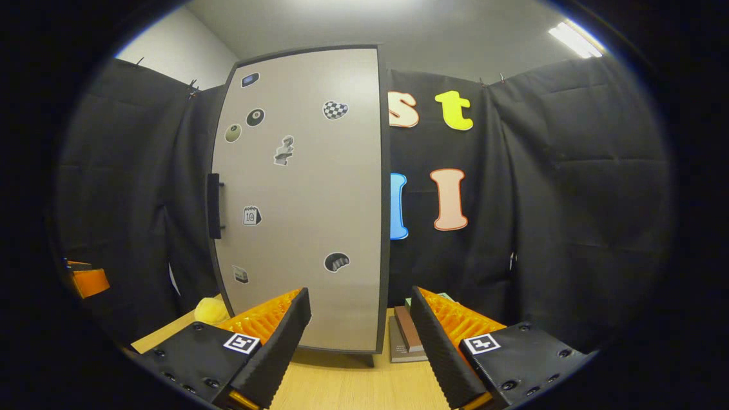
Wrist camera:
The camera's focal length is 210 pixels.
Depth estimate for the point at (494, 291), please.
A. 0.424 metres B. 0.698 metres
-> B
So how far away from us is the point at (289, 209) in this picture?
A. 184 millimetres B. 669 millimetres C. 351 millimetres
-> C
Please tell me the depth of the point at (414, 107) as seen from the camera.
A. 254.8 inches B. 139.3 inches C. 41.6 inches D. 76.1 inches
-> C
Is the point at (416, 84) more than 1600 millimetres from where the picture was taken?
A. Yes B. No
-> B
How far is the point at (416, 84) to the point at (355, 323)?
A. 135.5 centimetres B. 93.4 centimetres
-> A
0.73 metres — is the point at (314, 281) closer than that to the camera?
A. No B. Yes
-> B
